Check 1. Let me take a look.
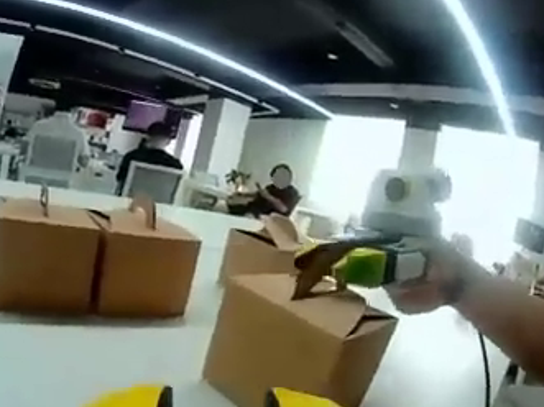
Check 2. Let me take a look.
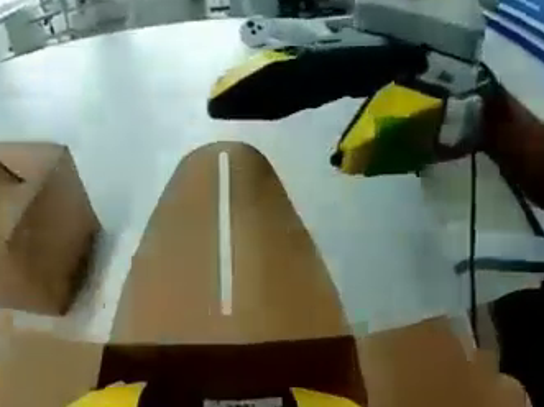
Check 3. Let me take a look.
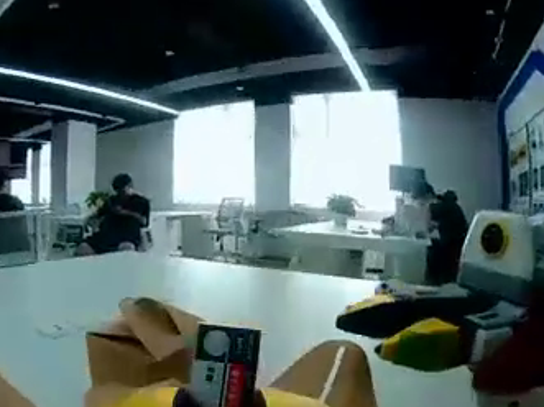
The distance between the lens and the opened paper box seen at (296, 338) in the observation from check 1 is 0.2 meters.
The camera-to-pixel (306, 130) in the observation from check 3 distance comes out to 4.7 meters.
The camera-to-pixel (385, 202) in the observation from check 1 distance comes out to 0.3 meters.
